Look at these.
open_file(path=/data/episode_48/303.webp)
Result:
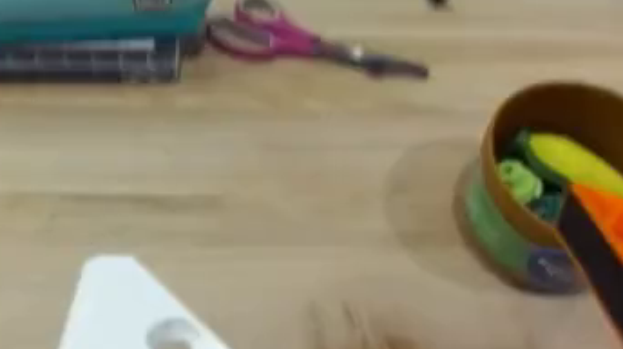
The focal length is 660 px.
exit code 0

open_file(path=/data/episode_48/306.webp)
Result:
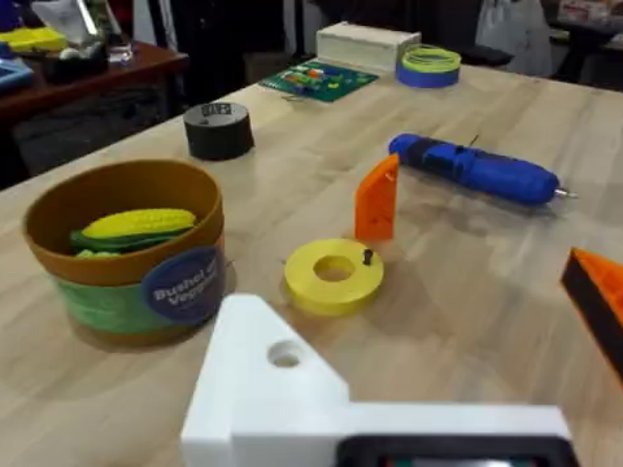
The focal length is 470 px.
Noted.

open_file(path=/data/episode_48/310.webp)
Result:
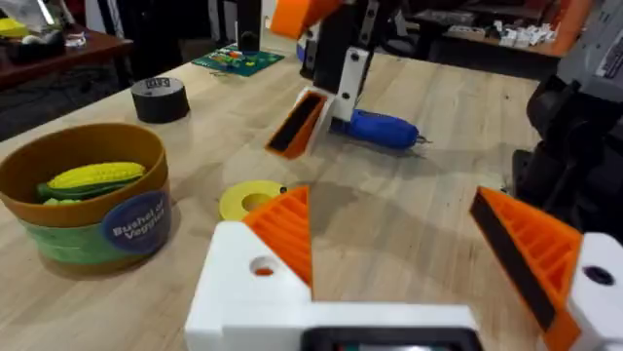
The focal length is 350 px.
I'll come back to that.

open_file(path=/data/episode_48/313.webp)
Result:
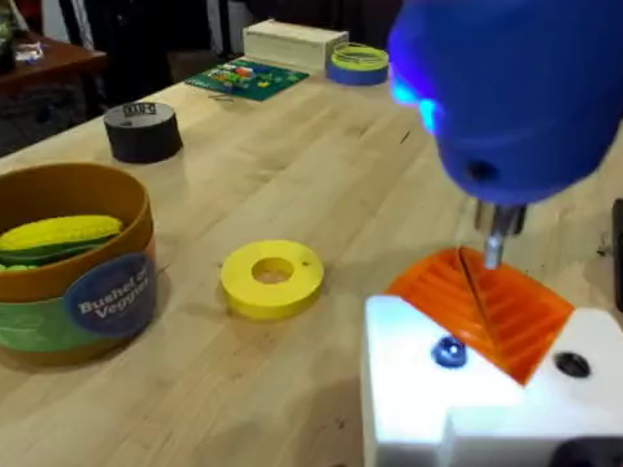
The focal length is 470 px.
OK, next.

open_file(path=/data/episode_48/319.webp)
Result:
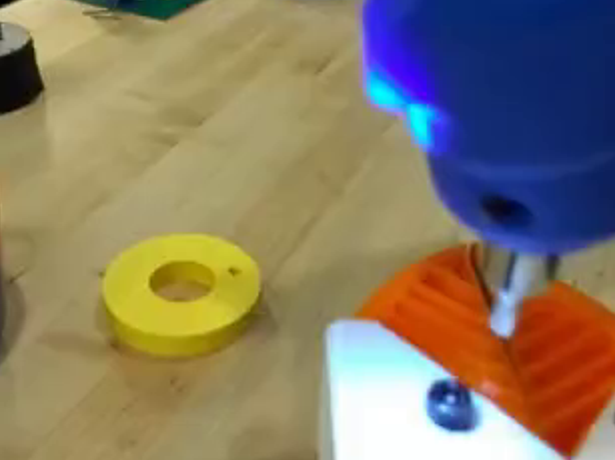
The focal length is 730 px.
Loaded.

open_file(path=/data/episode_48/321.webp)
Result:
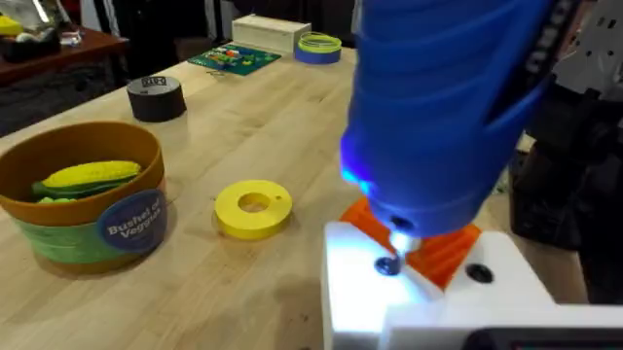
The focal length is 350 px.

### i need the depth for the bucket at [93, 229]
roughly 11.6 inches

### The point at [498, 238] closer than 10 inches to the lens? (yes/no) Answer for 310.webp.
yes

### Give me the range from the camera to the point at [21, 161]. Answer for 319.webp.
roughly 21.0 inches

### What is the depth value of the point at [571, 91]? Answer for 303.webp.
roughly 19.8 inches

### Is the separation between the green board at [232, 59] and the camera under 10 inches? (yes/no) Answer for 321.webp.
no

